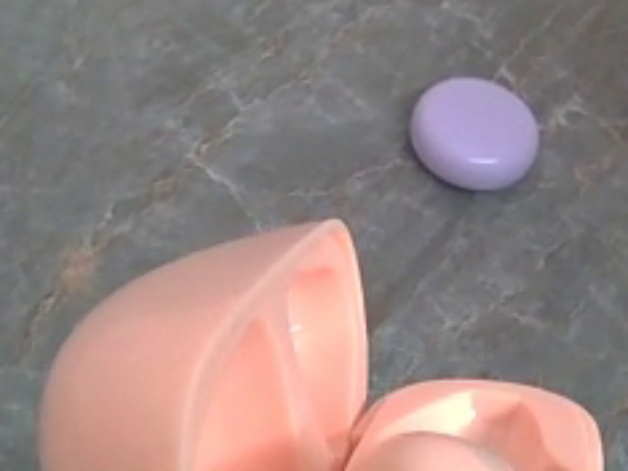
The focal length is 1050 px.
Would panning the wrist camera slightly left bring the pale pink charging case at (167, 440) nearer the image centre?
(A) no (B) yes
Answer:
B
Panning which way, left or right, would bring the case lid through the centre of the view before it exits?
(A) left (B) right
Answer:
A
